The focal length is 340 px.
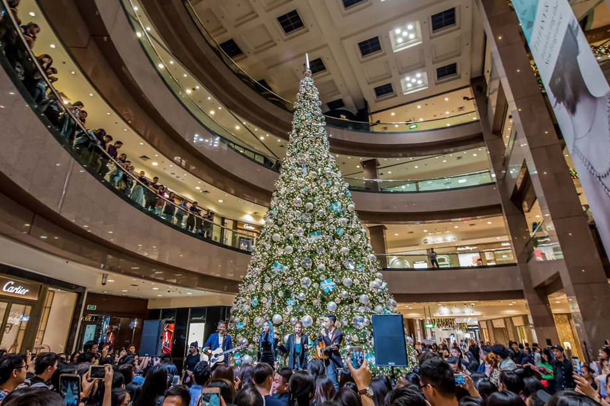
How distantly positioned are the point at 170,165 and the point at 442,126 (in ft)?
50.1

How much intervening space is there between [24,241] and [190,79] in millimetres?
9605

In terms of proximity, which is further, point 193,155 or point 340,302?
point 193,155

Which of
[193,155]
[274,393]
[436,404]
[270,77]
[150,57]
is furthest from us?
[270,77]

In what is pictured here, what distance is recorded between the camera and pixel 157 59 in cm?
1105

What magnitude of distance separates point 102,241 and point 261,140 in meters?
12.2

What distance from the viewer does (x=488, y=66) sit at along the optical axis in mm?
18738

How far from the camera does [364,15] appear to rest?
16.2m

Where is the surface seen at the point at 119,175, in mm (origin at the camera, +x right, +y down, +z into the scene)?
(-4601, -671, 8502)

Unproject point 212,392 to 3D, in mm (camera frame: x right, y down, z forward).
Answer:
(-467, 951, 1731)

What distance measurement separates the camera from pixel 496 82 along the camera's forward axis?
15204mm

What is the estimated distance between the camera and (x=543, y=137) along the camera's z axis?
10650 millimetres

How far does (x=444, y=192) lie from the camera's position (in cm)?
1819

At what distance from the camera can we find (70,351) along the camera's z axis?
9443mm

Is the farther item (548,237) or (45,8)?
(548,237)

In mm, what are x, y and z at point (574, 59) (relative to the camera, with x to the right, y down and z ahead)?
(5194, -2765, 6630)

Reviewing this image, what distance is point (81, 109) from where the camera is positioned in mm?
8808

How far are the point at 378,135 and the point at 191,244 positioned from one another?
13.5 m

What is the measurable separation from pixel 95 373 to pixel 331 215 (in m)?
6.21

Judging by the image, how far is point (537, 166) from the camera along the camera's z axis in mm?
10558

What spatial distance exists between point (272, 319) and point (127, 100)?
7.64 metres

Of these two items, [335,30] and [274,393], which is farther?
[335,30]

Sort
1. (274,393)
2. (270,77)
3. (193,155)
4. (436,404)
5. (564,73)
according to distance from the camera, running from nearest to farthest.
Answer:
1. (436,404)
2. (274,393)
3. (564,73)
4. (193,155)
5. (270,77)
